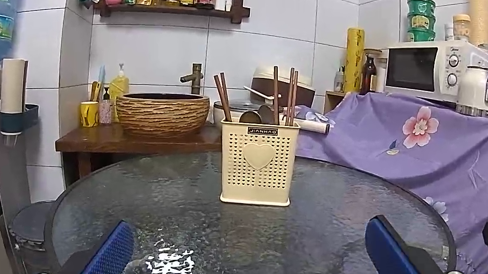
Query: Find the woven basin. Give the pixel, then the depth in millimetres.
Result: column 162, row 112, 984 mm
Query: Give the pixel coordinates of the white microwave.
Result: column 423, row 70
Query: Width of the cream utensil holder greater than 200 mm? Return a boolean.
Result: false
